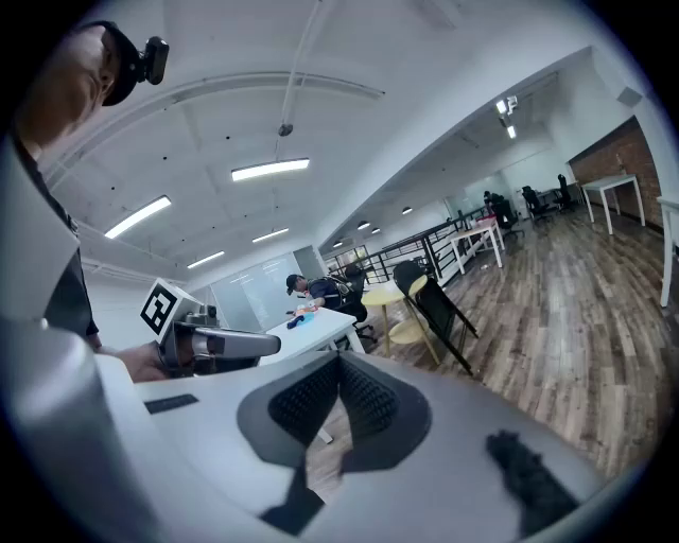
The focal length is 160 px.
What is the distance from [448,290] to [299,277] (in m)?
2.316

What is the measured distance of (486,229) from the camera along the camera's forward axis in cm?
203.5

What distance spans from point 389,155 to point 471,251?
9.634ft

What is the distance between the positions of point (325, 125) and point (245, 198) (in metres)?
2.713

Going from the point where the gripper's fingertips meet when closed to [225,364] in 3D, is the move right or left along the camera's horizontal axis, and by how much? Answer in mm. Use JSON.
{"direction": "left", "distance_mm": 157}

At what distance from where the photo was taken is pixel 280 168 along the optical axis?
6.841 feet

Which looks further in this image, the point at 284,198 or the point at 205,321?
the point at 284,198

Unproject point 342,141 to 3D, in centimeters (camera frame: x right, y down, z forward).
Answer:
(-2.7, -281.3, 291.6)

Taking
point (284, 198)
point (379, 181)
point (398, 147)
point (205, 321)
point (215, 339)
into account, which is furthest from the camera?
point (284, 198)

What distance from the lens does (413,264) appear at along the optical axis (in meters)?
1.295

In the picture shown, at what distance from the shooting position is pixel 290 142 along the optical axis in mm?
2530

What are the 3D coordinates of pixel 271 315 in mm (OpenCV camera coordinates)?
(-2568, 1589, 5285)

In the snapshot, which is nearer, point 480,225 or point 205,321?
point 205,321

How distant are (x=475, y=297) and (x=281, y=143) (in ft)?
13.438

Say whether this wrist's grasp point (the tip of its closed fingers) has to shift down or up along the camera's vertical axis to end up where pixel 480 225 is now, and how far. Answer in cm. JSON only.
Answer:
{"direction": "up", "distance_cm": 89.5}

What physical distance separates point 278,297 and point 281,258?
56.66 inches

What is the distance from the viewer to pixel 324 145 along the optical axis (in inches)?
114.05

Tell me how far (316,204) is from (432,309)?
5.161 meters

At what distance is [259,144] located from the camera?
2292mm

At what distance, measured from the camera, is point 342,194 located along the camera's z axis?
154.88 inches

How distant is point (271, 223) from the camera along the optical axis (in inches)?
210.36

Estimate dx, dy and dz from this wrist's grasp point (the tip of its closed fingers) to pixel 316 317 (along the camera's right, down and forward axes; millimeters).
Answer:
(-210, 328, 1153)

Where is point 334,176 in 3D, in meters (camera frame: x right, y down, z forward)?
(-0.227, -2.485, 3.844)

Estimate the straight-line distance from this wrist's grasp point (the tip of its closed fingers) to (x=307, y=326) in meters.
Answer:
1.130

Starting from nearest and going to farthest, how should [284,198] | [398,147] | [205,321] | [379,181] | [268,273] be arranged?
[205,321], [398,147], [379,181], [284,198], [268,273]

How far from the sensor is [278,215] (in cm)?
515.3

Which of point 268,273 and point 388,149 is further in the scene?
point 268,273
